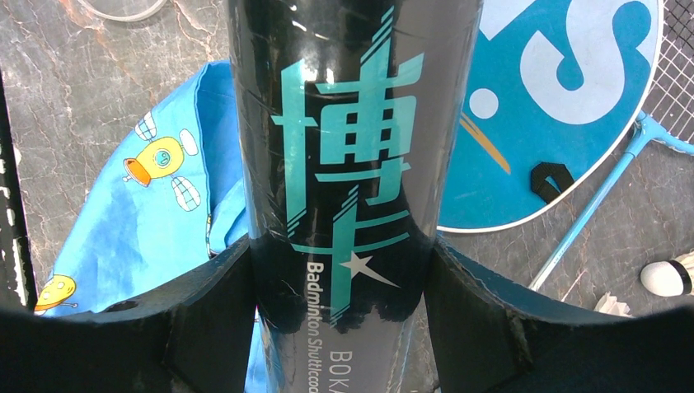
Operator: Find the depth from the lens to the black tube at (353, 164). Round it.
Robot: 8 cm.
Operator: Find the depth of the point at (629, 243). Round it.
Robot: 29 cm.
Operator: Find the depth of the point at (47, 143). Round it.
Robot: 24 cm.
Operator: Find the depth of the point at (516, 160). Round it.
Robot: 25 cm.
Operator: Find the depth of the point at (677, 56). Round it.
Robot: 27 cm.
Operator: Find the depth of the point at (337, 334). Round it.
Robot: 11 cm.
